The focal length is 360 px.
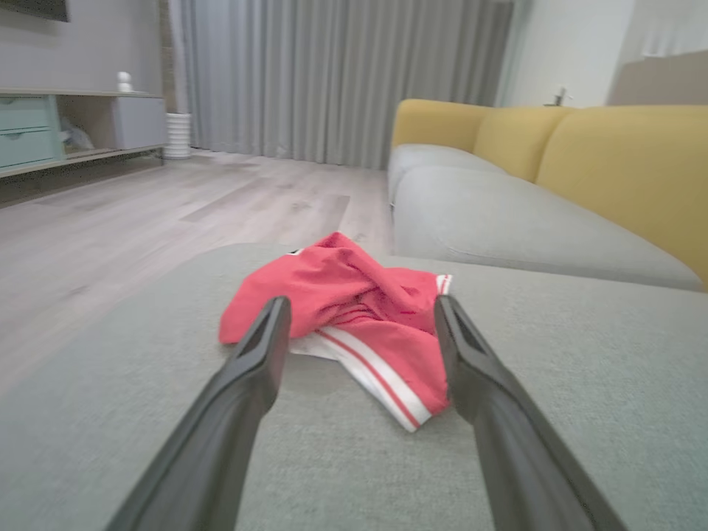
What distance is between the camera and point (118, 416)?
224 mm

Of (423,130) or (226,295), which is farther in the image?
(423,130)

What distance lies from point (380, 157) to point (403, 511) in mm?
3737

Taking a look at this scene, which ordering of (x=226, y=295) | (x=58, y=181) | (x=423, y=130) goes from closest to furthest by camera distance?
1. (x=226, y=295)
2. (x=58, y=181)
3. (x=423, y=130)

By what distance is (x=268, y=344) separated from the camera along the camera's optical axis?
89mm

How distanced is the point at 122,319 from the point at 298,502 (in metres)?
0.249

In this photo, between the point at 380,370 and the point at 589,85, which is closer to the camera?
the point at 380,370

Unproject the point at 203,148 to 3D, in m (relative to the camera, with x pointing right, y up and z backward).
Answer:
(-1.542, 1.198, -3.753)

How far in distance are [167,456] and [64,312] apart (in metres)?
1.184

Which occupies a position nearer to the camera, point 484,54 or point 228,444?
point 228,444

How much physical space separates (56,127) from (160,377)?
218.9 cm

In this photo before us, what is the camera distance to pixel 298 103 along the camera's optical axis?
3558 mm

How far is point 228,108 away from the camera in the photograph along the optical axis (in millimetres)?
3602

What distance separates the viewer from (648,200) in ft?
2.999

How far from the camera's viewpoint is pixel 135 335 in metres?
0.304

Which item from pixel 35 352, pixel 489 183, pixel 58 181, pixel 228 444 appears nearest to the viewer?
pixel 228 444

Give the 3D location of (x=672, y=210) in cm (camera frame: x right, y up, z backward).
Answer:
(76.5, 13.3, -83.0)

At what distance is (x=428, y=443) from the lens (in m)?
0.212

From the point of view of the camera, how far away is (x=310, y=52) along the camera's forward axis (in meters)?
3.385

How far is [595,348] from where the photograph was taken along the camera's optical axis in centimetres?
30.6

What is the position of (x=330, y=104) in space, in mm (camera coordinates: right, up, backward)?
(-228, 1561, -3549)

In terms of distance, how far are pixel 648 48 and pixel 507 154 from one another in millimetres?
729

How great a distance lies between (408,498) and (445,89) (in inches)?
150.22
